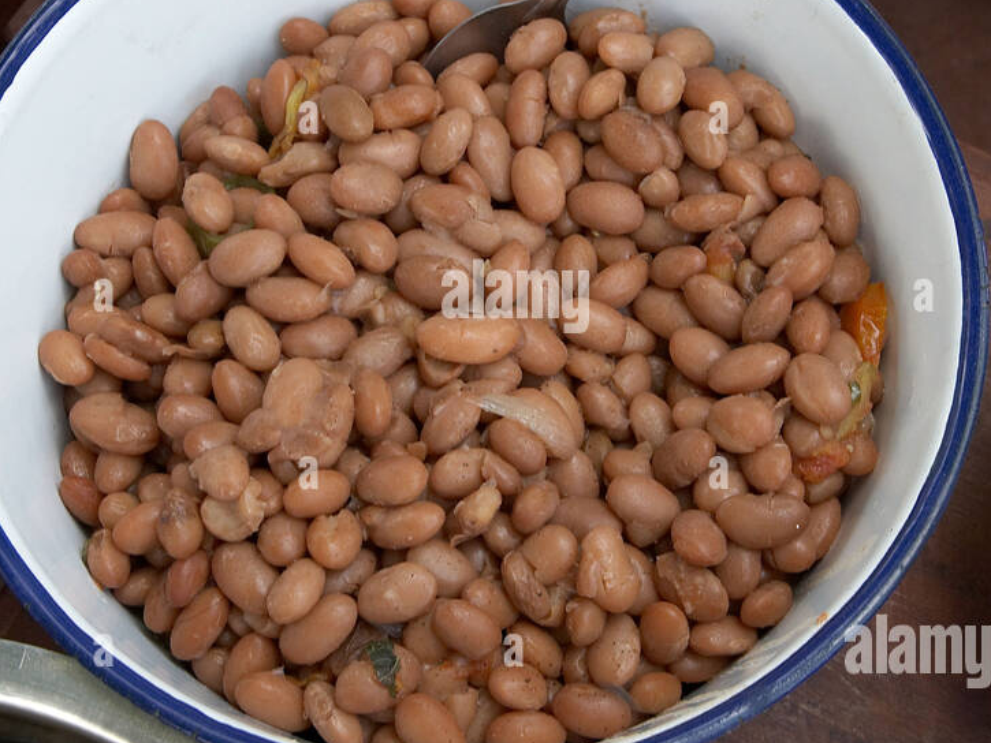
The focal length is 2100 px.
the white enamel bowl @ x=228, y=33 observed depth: 48.9cm
